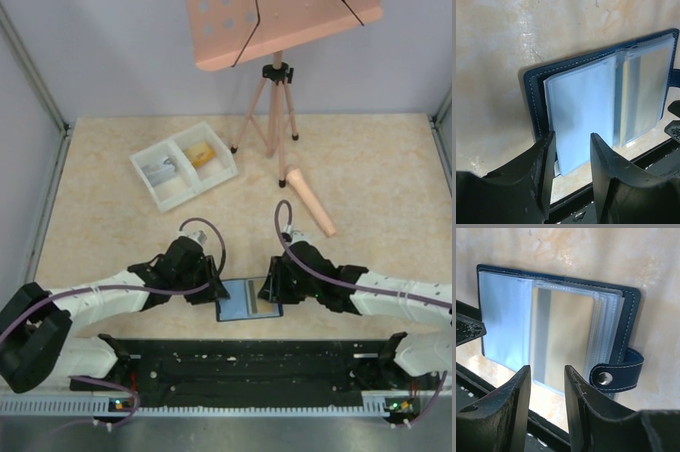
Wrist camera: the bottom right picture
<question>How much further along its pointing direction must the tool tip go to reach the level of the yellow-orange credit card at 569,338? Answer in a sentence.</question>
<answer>The yellow-orange credit card at 569,338 lies ahead of the gripper tips, along the gripper axis, by 0.027 meters.</answer>
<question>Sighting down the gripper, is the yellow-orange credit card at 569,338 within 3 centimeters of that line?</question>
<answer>yes</answer>
